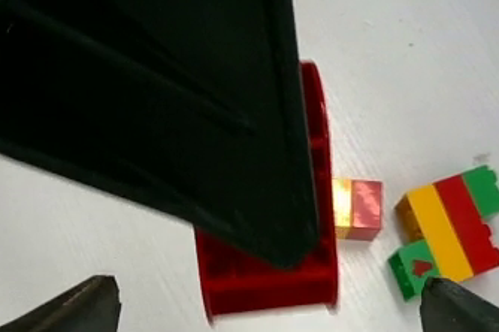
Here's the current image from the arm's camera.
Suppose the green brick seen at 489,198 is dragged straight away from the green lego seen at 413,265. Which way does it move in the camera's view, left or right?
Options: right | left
right
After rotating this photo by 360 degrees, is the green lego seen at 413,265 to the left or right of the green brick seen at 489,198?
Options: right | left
left
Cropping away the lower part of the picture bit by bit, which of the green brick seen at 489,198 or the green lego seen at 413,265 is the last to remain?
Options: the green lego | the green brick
the green brick
